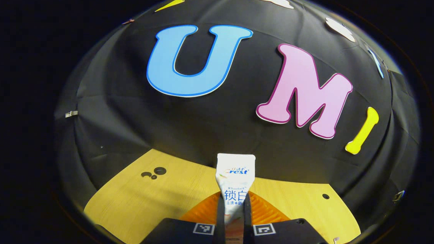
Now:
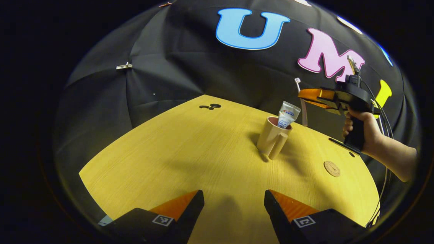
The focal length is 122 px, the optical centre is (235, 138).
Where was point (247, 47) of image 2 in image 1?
[183, 94]
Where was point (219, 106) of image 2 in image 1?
[164, 171]
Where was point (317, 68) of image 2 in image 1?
[285, 116]
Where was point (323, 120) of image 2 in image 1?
[290, 173]
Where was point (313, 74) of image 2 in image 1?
[279, 125]
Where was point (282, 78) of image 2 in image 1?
[234, 134]
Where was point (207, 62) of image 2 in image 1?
[145, 112]
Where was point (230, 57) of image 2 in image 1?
[167, 106]
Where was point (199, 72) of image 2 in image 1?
[140, 123]
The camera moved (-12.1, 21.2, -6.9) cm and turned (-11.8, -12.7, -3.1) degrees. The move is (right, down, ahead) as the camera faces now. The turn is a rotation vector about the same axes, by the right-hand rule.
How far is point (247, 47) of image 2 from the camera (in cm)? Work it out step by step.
Match in image 1: (183, 94)
Lens distortion: too large to triangulate
Estimated depth ~ 38.8 cm
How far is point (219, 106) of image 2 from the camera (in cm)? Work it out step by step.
Match in image 1: (164, 171)
Lens distortion: too large to triangulate
Estimated depth ~ 55.2 cm
